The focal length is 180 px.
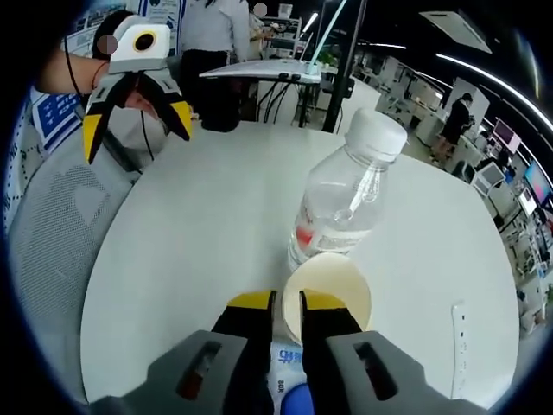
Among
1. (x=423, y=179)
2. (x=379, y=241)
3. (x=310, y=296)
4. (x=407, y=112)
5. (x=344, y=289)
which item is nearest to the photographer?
(x=310, y=296)

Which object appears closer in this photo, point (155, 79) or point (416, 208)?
point (155, 79)

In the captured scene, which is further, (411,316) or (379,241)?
(379,241)

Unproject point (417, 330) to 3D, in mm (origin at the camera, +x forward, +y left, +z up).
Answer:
(159, -183, -167)

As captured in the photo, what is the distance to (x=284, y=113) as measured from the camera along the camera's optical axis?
1531 millimetres

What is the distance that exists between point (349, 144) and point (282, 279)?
160 millimetres

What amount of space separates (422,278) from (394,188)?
0.20 meters

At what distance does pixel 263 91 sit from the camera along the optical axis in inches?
54.98

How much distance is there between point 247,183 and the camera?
11.14 inches

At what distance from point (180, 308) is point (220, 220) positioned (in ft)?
0.41

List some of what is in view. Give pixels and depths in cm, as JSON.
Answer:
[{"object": "cup", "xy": [337, 272], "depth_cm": 12.7}, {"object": "white table", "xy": [189, 260], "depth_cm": 19.1}, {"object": "bottle", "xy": [345, 202], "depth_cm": 10.3}]

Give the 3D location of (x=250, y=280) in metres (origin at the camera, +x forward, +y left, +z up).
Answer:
(0.190, 0.039, -0.078)

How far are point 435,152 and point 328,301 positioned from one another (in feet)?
12.06

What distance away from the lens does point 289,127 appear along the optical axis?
432mm

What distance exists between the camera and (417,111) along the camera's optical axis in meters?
3.07

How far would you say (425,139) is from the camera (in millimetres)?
2759

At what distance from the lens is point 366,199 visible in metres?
0.10

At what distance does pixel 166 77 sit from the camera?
14.4 cm
